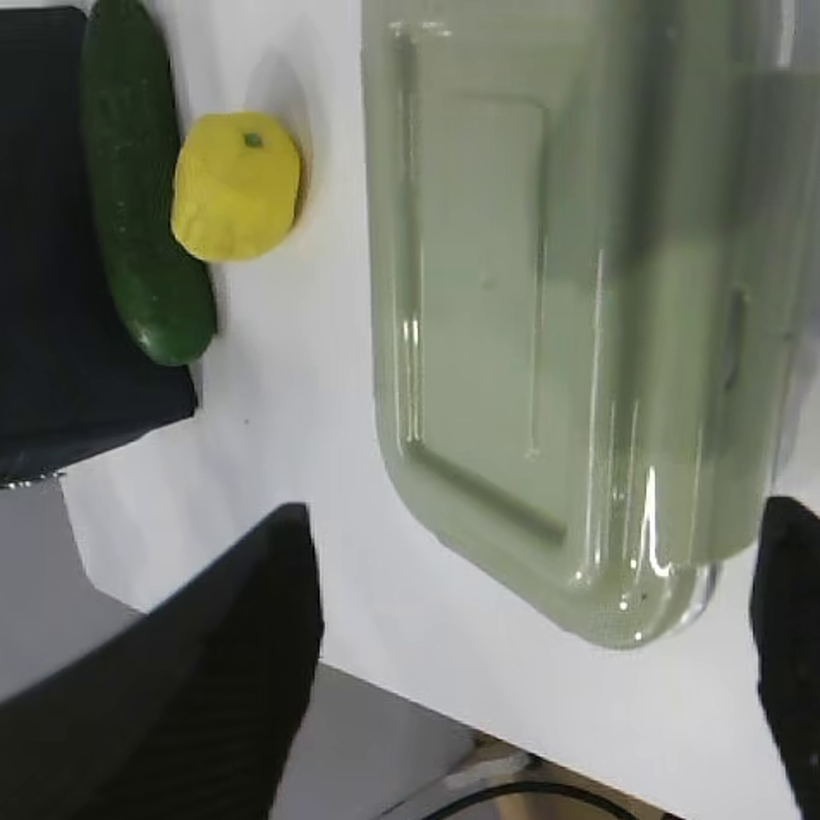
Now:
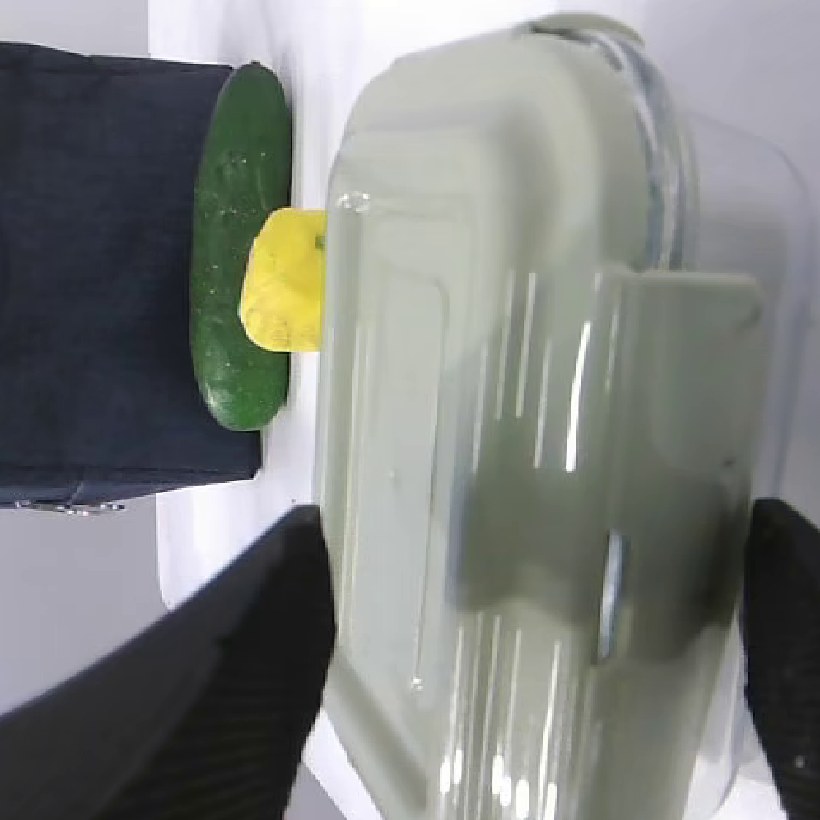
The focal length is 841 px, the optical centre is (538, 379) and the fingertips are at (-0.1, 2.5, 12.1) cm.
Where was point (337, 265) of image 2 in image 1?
[381, 101]
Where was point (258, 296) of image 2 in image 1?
[197, 203]
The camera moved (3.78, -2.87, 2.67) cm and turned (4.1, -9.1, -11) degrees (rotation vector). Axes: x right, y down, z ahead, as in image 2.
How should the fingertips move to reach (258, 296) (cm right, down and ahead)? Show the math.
Match in image 1: (197, 203)
Lens distortion: small
Without the rotation = (197, 203) rotated by (-4.1, 9.1, 11) degrees = (378, 226)
Shift in x = 378 - 258 = 120 px
Pixels from centre = 378 - 538 = -160 px
Depth = (focal length × move right - pixels from centre × move ahead) / shift = (841 × 3.78 - (-160) × 2.67) / 120 = (3178.98 - (-427.2)) / 120 = 3606.18 / 120 = 30.1 cm
Right of the camera = (x - centre x) × depth / focal length = (258 - 538) × 30.1 / 841 = -10.0 cm
Down from the camera = (y - centre y) × depth / focal length = (296 - 379) × 30.1 / 841 = -3.0 cm
From the fingertips = (right, down, depth) - fingertips = (-10.0, -3.0, 30.1) - (-0.1, 2.5, 12.1) = (-9.9, -5.5, 18.0) cm
Would the fingertips close on that exact spot? no
